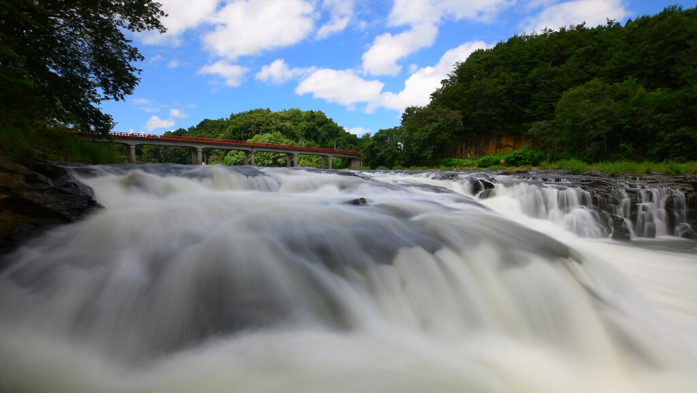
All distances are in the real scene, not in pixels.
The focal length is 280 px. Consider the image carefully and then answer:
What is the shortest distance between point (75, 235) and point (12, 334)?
5.32 feet

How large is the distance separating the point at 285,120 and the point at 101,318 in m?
76.5

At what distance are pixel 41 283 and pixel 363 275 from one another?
306 centimetres

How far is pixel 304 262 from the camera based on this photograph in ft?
10.5

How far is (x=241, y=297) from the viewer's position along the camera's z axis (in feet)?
8.55

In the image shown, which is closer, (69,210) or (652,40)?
(69,210)

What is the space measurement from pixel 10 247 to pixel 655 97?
3370 cm

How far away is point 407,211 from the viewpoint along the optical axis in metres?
5.52

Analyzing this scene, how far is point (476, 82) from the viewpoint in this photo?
46438 mm

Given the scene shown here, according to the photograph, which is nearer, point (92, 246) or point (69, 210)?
point (92, 246)

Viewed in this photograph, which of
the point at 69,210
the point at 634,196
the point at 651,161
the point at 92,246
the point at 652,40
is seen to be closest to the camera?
the point at 92,246

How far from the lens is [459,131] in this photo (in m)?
46.6

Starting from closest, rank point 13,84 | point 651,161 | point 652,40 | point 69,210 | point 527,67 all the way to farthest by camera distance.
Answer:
point 69,210
point 13,84
point 651,161
point 652,40
point 527,67

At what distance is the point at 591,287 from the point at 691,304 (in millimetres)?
1294

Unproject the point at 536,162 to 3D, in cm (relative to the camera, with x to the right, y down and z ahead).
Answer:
(2254, -409, 3403)

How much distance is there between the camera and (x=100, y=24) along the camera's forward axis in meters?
9.55

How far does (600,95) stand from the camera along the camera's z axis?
89.5 feet

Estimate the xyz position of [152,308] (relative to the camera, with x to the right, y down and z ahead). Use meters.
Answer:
(-1.71, 0.97, 2.46)

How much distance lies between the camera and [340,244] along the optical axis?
11.9 feet

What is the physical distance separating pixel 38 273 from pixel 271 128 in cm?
7116

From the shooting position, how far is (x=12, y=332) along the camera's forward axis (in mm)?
2135

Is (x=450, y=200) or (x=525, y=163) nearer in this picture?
(x=450, y=200)

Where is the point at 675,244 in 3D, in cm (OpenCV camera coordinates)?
(749, 111, 648)
